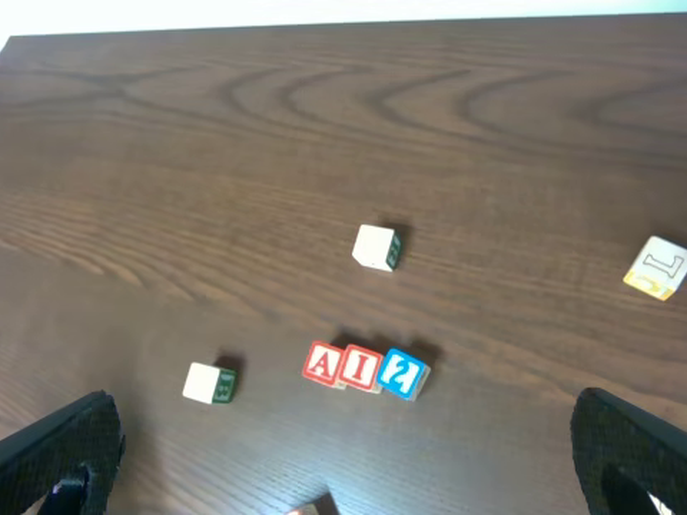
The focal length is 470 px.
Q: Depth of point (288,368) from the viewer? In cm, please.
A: Estimated at 42 cm.
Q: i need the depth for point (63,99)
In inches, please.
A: Looks like 26 in.
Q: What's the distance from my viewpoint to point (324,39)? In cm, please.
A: Close to 53 cm.
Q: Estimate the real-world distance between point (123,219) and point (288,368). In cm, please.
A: Roughly 29 cm in a straight line.
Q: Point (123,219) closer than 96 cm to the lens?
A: yes
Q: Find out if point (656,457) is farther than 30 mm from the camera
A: yes
